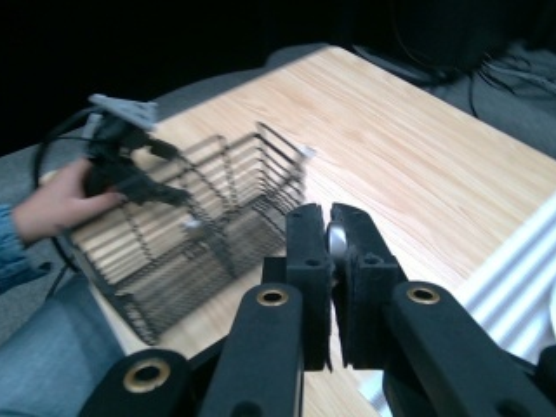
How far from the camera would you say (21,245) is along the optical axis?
17.63 inches

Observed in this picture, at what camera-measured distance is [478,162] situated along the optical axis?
0.531 meters

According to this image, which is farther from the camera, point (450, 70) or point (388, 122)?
point (450, 70)

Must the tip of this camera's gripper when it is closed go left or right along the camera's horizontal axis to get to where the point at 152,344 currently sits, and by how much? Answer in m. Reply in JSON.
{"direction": "left", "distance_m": 0.139}

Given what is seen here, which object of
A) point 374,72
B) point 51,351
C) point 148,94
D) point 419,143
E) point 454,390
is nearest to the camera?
point 454,390

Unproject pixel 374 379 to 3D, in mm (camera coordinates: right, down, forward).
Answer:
(92, 162, 354)

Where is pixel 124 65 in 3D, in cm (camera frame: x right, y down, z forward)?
(-55.7, -52.1, 138.9)

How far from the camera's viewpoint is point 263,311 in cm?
6.6

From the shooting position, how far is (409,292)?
7.1 centimetres

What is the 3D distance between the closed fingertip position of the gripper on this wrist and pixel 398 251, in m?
0.359

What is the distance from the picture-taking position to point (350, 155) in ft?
1.811

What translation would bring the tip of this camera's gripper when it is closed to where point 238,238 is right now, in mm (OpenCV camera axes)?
(-61, 31, 352)

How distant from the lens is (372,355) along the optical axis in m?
0.079

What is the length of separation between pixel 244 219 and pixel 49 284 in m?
1.007

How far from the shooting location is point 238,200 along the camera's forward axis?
50.3 cm

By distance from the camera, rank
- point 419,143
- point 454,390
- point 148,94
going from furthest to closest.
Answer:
point 148,94 > point 419,143 > point 454,390

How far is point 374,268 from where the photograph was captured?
0.075 metres

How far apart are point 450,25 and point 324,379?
1653 millimetres

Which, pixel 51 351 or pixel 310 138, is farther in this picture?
pixel 310 138

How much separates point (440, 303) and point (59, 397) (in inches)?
20.51

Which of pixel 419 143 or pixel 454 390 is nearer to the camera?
pixel 454 390

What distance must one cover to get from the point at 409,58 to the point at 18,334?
1.796m

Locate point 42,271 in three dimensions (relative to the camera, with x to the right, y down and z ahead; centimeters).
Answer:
(-29.8, 8.0, 48.9)

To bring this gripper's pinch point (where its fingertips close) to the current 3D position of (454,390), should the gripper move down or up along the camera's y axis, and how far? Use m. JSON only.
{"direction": "down", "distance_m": 0.018}

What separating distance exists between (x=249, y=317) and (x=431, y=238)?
0.433 metres

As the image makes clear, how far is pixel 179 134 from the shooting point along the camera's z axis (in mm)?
601

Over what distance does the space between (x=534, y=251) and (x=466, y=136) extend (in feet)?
0.692
